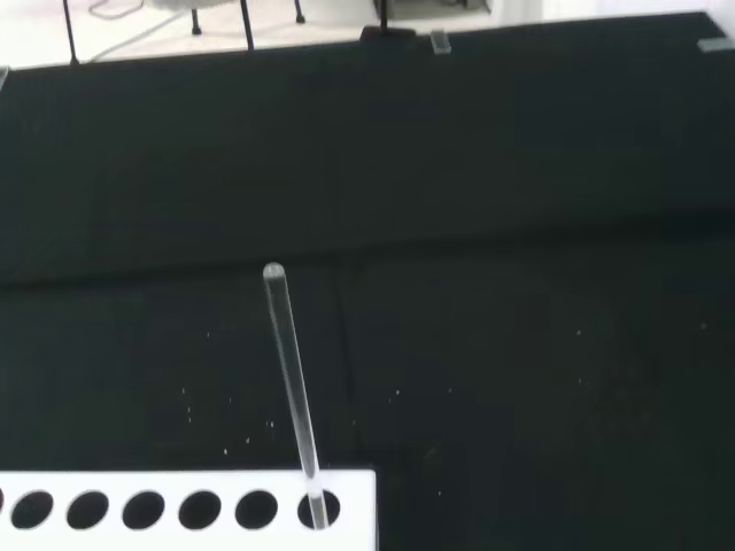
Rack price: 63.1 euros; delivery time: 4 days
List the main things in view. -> Clear rod, white rack with holes, black surface
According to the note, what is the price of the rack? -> The rack's price is 63.1 euros.
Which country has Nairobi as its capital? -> Kenya
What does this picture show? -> A clear rod stands tilted in a hole of a white rack, set against a black surface.
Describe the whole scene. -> A black covering with small pale specks fills most of the view. At the bottom left is a white rack with a row of round holes, and a clear rod leans in the one at the right end. Beyond the far edge of the black surface is a bright, pale floor with a few thin dark poles or legs.
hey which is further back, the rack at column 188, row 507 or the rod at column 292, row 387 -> rack
